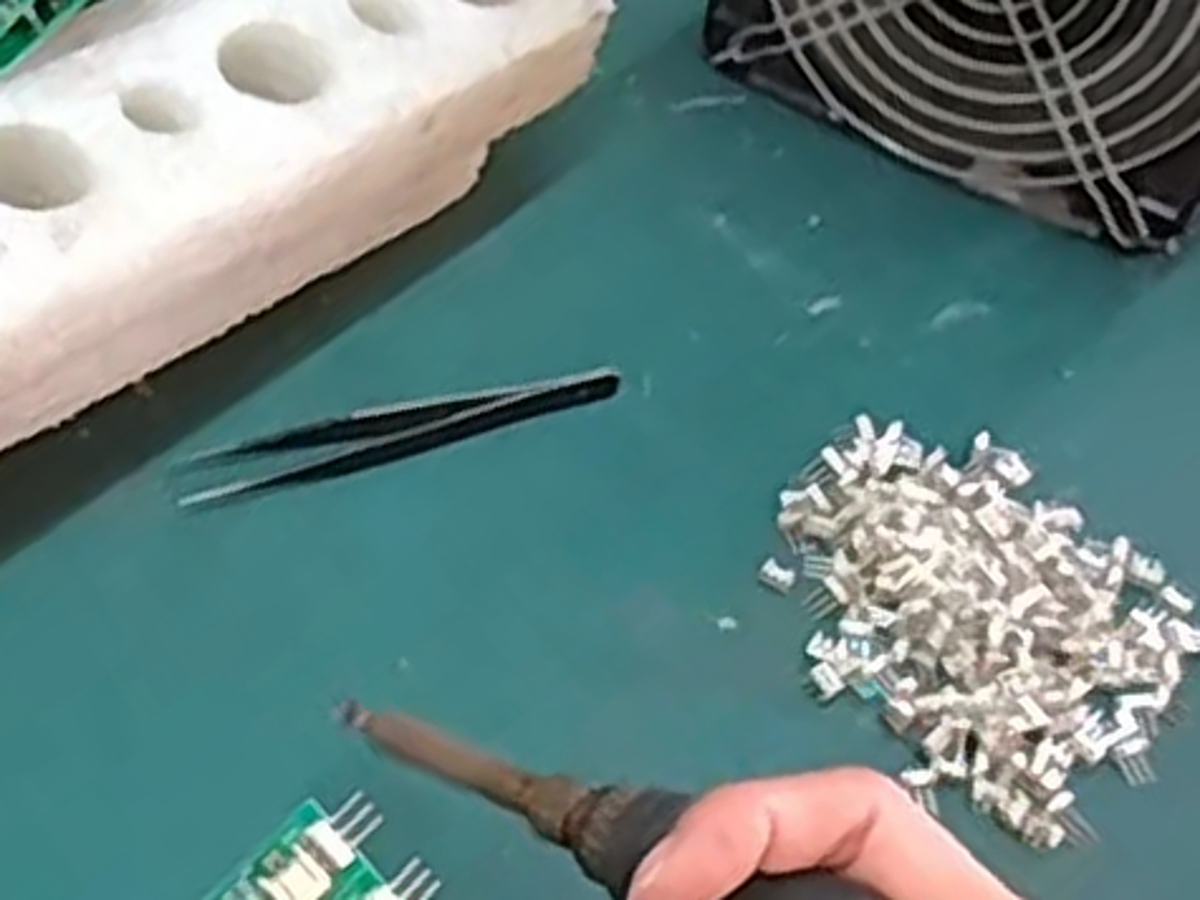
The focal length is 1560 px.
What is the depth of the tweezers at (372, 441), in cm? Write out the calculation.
Edges: (177, 495), (620, 382)
True span across the line of sight: about 11.8 cm
Apparent span = sqrt((620 - 177)^2 + (495 - 382)^2) = 457 px
Depth = focal length * true span / apparent span = 1560 * 11.8 / 457 = 40.3 cm
